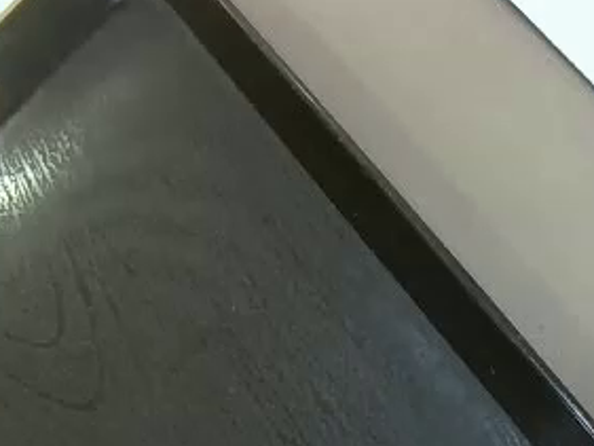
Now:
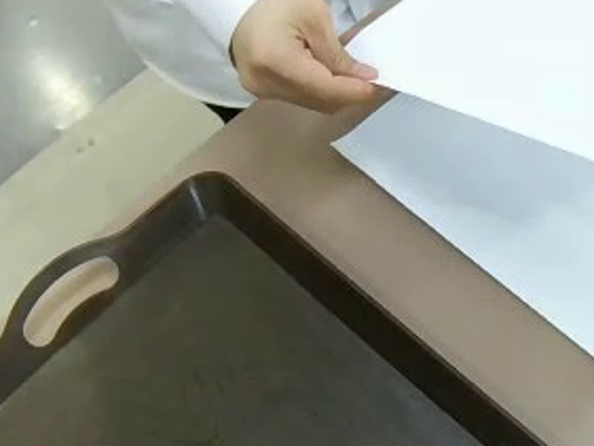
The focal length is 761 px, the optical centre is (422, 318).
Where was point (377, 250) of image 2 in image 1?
[419, 60]
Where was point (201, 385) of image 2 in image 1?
[90, 302]
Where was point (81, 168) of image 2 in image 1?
out of view
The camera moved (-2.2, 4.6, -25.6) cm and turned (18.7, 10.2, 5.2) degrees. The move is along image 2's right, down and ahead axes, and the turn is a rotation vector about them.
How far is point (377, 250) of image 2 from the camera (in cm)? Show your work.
In image 1: (419, 60)
Lens distortion: too large to triangulate
Estimated depth ≈ 52.9 cm
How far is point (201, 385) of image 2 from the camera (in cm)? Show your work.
In image 1: (90, 302)
Lens distortion: too large to triangulate
Estimated depth ≈ 48.8 cm
